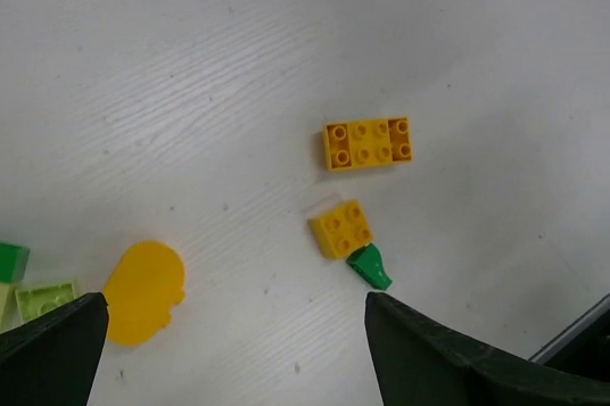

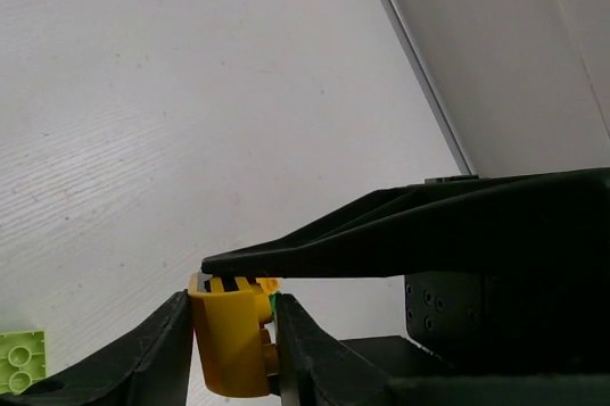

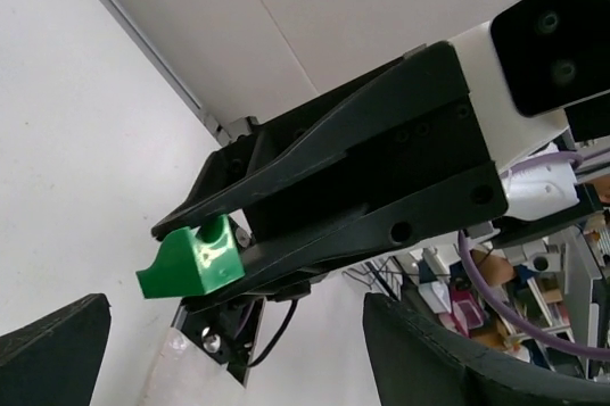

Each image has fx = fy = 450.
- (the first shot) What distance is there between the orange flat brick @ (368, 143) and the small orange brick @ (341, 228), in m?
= 0.060
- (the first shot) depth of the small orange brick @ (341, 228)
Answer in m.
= 0.298
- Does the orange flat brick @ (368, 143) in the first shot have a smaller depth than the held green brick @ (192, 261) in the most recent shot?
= no
